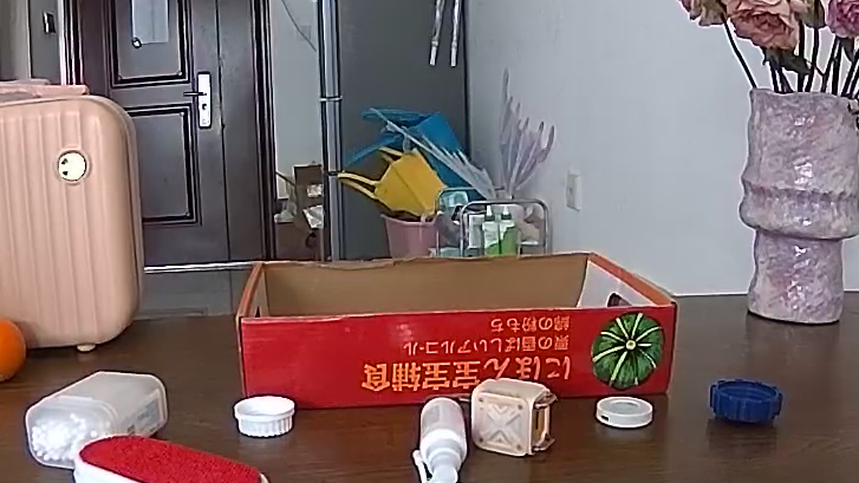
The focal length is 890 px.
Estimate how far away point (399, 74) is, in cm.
327.1
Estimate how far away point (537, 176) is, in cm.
249.4
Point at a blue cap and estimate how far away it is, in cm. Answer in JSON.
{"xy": [743, 400], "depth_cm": 56.5}
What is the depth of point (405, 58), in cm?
325.0
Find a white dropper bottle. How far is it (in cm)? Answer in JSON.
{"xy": [441, 436], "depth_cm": 52.2}
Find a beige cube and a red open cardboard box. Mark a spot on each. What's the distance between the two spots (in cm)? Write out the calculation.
Beige cube: pixel (511, 418), depth ≈ 54.3 cm
Red open cardboard box: pixel (455, 352), depth ≈ 63.0 cm
Offset across the image ≈ 4.7 cm
Depth offset = 63.0 - 54.3 = 8.7 cm
Total distance = √(offset across the image² + depth offset²) = √(4.7² + 8.7²) = 9.9 cm
